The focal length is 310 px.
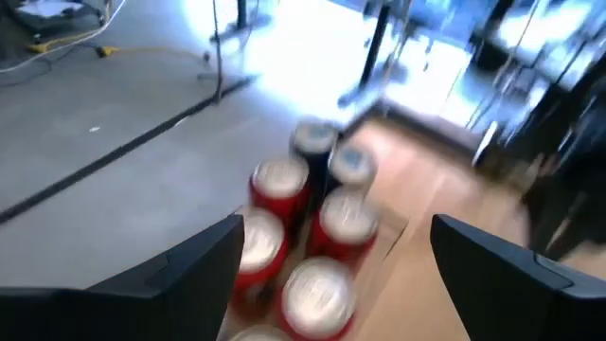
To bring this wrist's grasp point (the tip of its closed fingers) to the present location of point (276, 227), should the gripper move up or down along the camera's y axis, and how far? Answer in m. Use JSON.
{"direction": "down", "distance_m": 0.028}

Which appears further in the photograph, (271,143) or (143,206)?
(271,143)

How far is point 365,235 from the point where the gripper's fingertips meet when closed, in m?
0.17

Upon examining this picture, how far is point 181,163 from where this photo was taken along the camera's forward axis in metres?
1.76

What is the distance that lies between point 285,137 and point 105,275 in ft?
4.00

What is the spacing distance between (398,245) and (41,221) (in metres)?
1.64

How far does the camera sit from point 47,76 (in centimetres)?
215.1

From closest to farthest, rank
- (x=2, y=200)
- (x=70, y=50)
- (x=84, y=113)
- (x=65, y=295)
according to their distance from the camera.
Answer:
1. (x=65, y=295)
2. (x=2, y=200)
3. (x=84, y=113)
4. (x=70, y=50)

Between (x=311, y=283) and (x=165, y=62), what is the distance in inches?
105.42

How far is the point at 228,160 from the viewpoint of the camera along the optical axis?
181.4 centimetres

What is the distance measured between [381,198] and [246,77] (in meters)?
2.05

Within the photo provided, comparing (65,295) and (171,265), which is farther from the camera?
(171,265)

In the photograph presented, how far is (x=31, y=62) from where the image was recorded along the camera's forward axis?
2229 millimetres

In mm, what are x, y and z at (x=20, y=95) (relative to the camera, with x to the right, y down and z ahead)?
(-1868, -514, 1986)

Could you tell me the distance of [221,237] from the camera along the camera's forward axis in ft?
0.28

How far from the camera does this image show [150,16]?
2.94m

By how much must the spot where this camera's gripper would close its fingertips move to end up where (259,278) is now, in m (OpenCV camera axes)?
(-0.047, 0.066, 0.141)

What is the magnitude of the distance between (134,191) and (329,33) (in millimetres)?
2469

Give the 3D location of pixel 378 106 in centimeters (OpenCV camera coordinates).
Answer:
(20.2, -18.7, 85.4)

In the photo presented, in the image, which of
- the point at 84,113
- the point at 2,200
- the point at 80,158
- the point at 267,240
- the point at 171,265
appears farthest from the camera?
the point at 84,113

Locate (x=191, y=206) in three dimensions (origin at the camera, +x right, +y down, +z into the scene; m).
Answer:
(-0.583, 0.166, 1.566)

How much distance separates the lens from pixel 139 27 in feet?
9.07

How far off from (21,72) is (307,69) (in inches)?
81.99

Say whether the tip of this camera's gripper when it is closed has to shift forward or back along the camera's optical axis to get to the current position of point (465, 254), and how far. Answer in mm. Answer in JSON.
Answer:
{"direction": "back", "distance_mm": 25}

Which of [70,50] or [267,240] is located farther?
[70,50]

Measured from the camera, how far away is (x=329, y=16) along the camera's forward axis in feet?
11.18

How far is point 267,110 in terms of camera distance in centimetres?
219.3
